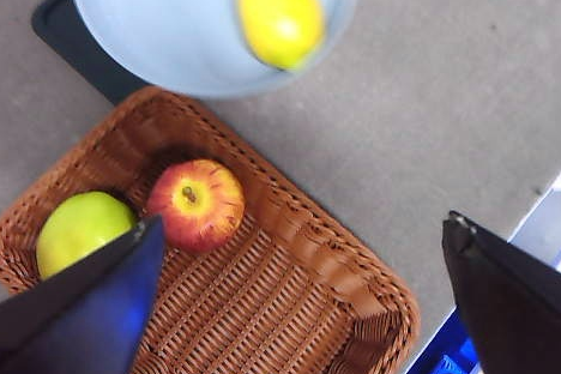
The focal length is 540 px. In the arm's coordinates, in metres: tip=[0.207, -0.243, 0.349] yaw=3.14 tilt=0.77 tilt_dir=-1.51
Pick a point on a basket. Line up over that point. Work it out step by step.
Basket: at (287, 318)
Going straight down, the gripper lands at: (333, 322)
Error right in the picture ≈ -0.037 m
Error up in the picture ≈ 0.003 m
Picture right, in the arm's axes = (cos(yaw), sin(yaw)) = (cos(3.14), sin(3.14)) = (-1.000, 0.002)
Picture up, in the arm's axes = (-sin(yaw), cos(yaw)) = (-0.002, -1.000)
Move = error right × picture right + error up × picture up = -0.037 × (-1.000, 0.002) + 0.003 × (-0.002, -1.000) = (0.037, -0.003) m
Target = tip + move = (0.207, -0.243) + (0.037, -0.003) = (0.244, -0.246) m
Length of the move = √(0.037² + (-0.003)²) = 0.037 m
Lined up before moving (within 0.02 m)? 0.037 ≥ 0.02, so no
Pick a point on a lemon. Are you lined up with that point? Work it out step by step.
Lemon: at (278, 4)
Going straight down, the gripper lands at: (333, 322)
Error right in the picture ≈ -0.024 m
Error up in the picture ≈ 0.171 m
Picture right, in the arm's axes = (cos(yaw), sin(yaw)) = (cos(3.14), sin(3.14)) = (-1.000, 0.002)
Picture up, in the arm's axes = (-sin(yaw), cos(yaw)) = (-0.002, -1.000)
Move = error right × picture right + error up × picture up = -0.024 × (-1.000, 0.002) + 0.171 × (-0.002, -1.000) = (0.024, -0.171) m
Target = tip + move = (0.207, -0.243) + (0.024, -0.171) = (0.231, -0.414) m
Length of the move = √(0.024² + (-0.171)²) = 0.173 m
Lined up (within 0.02 m)? 0.173 ≥ 0.02, so no
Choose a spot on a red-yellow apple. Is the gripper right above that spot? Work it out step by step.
Red-yellow apple: at (195, 195)
Going straight down, the gripper lands at: (333, 322)
Error right in the picture ≈ -0.098 m
Error up in the picture ≈ 0.085 m
Picture right, in the arm's axes = (cos(yaw), sin(yaw)) = (cos(3.14), sin(3.14)) = (-1.000, 0.002)
Picture up, in the arm's axes = (-sin(yaw), cos(yaw)) = (-0.002, -1.000)
Move = error right × picture right + error up × picture up = -0.098 × (-1.000, 0.002) + 0.085 × (-0.002, -1.000) = (0.098, -0.085) m
Target = tip + move = (0.207, -0.243) + (0.098, -0.085) = (0.305, -0.328) m
Length of the move = √(0.098² + (-0.085)²) = 0.130 m
Lined up (within 0.02 m)? 0.130 ≥ 0.02, so no
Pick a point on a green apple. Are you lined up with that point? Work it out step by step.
Green apple: at (89, 219)
Going straight down, the gripper lands at: (333, 322)
Error right in the picture ≈ -0.177 m
Error up in the picture ≈ 0.069 m
Picture right, in the arm's axes = (cos(yaw), sin(yaw)) = (cos(3.14), sin(3.14)) = (-1.000, 0.002)
Picture up, in the arm's axes = (-sin(yaw), cos(yaw)) = (-0.002, -1.000)
Move = error right × picture right + error up × picture up = -0.177 × (-1.000, 0.002) + 0.069 × (-0.002, -1.000) = (0.177, -0.069) m
Target = tip + move = (0.207, -0.243) + (0.177, -0.069) = (0.384, -0.312) m
Length of the move = √(0.177² + (-0.069)²) = 0.190 m
Lined up (within 0.02 m)? 0.190 ≥ 0.02, so no
